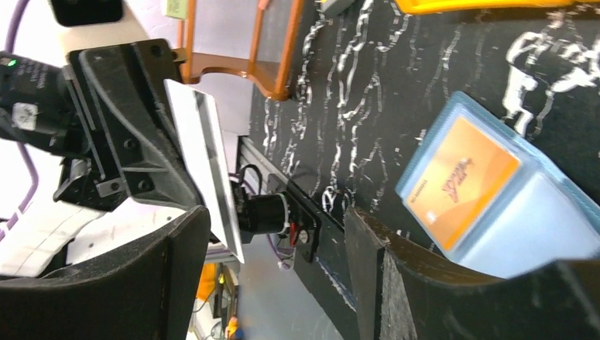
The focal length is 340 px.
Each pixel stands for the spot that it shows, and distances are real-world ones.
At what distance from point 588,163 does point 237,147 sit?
706mm

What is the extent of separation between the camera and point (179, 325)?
10.7cm

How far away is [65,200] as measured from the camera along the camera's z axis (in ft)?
1.083

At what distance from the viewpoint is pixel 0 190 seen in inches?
24.27

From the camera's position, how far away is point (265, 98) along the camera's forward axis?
654 mm

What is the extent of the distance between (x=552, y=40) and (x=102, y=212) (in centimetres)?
41.0

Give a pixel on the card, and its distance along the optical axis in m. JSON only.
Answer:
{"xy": [205, 170], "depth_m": 0.162}

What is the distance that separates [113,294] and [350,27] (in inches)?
15.01

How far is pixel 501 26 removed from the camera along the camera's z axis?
0.732 feet

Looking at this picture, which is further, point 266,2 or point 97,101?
point 266,2

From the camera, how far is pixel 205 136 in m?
0.147

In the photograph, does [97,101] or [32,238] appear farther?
[32,238]

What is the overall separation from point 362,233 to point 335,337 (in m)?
0.356

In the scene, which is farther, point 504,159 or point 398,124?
point 398,124

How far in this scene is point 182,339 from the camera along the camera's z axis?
11.1 centimetres

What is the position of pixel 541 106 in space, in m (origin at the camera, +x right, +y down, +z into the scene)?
(0.144, -0.038, 0.201)

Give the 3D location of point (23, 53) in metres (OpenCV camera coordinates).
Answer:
(-0.491, -0.208, 0.580)

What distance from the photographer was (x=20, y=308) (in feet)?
0.149
